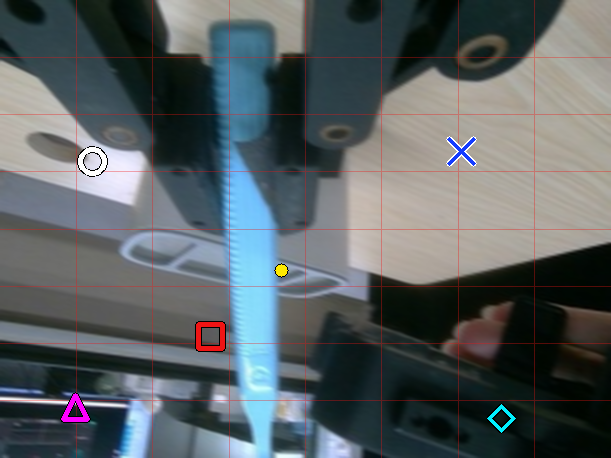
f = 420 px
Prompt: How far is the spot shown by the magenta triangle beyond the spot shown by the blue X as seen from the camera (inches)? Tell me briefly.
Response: 49.0 in farther.

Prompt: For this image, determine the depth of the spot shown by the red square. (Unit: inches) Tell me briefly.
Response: I'd estimate 61.9 in.

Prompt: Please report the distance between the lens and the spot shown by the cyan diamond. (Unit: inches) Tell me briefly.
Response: About 3.9 in.

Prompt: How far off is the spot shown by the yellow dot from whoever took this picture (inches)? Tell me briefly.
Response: It's roughly 11.8 in from the lens.

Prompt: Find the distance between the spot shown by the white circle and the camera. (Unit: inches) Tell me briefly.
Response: It's roughly 15.0 in from the lens.

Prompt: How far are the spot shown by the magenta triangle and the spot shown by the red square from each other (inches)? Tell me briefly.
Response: That's roughly 23.7 in.

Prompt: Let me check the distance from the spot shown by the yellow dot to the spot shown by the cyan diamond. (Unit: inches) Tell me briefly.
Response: Roughly 8.3 in in a straight line.

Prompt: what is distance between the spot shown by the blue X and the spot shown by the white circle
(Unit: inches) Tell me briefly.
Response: Looks like 12.8 in.

